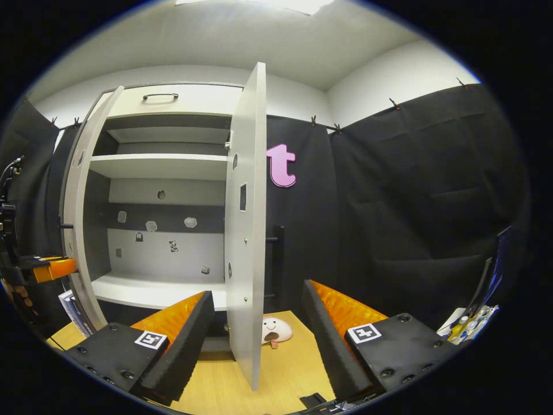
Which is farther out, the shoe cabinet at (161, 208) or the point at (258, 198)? That's the shoe cabinet at (161, 208).
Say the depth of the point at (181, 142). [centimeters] 62.7cm.
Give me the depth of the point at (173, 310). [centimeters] Around 9.3cm.
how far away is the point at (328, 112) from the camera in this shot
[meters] Looks like 1.707m.
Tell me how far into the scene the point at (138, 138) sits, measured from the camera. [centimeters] Roughly 50.4cm from the viewpoint.
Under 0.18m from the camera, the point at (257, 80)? No
